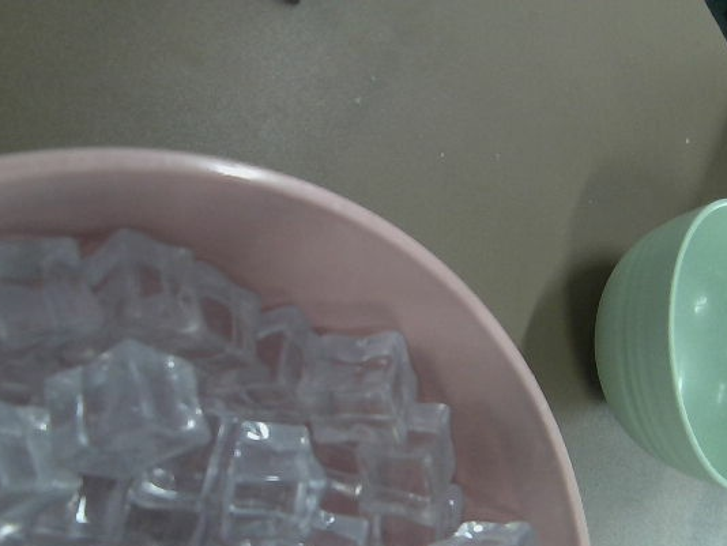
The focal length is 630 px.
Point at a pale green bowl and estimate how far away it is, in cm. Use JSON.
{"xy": [655, 323], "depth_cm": 25.8}
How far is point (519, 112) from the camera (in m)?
0.30
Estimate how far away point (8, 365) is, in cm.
12.0
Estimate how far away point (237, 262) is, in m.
0.14
